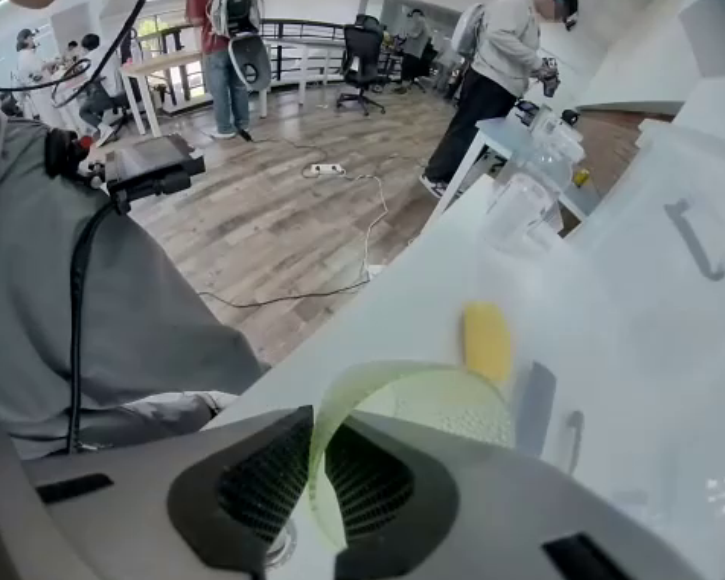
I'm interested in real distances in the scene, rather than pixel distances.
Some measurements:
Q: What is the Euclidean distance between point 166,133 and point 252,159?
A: 1.20 m
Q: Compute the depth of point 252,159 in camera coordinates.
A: 1.50 m
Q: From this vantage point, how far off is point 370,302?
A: 0.23 m
